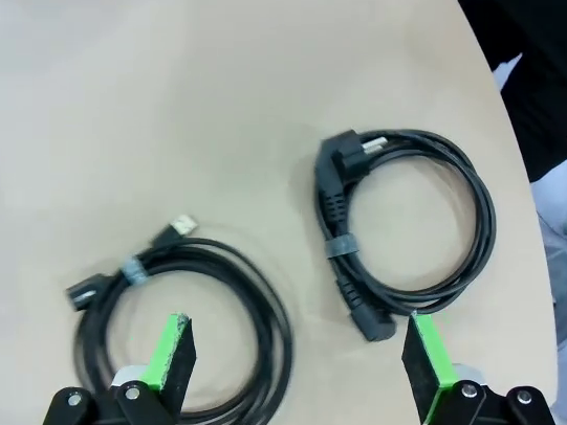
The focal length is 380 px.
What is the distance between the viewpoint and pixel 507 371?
0.288 metres

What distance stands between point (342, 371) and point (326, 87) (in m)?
0.226

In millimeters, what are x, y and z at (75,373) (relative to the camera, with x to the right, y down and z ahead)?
(-159, 121, 240)

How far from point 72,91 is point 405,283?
12.35 inches

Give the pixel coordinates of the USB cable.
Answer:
(271, 333)

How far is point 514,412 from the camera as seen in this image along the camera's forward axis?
0.077 metres

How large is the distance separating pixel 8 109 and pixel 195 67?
17.2 centimetres

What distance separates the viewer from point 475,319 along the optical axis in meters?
0.289

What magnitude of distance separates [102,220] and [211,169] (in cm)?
9.1

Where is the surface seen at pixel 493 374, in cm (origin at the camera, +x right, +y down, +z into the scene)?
(19.1, 14.5, 28.5)

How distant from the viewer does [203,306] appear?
262 millimetres

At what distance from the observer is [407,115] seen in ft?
1.001

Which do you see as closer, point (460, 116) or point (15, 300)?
point (15, 300)

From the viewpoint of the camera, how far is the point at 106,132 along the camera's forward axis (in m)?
0.270

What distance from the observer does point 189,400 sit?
0.822ft

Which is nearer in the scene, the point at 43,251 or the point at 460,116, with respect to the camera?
the point at 43,251

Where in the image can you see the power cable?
[405, 235]

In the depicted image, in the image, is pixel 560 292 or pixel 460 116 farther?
pixel 560 292

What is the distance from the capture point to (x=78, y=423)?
0.074 m
